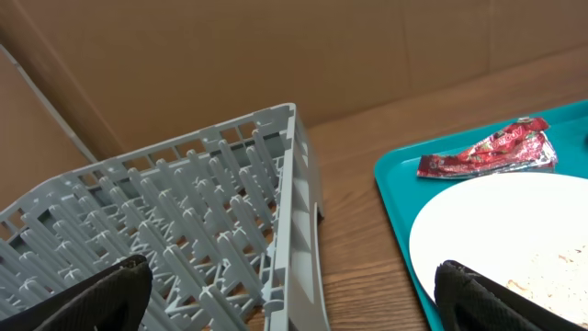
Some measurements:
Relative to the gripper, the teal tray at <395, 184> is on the right.
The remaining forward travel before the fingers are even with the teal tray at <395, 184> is 257 mm.
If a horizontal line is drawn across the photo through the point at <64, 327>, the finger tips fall above it.
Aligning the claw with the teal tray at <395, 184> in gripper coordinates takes 127 mm to the right and 114 mm down.
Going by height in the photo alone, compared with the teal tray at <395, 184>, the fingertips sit lower.
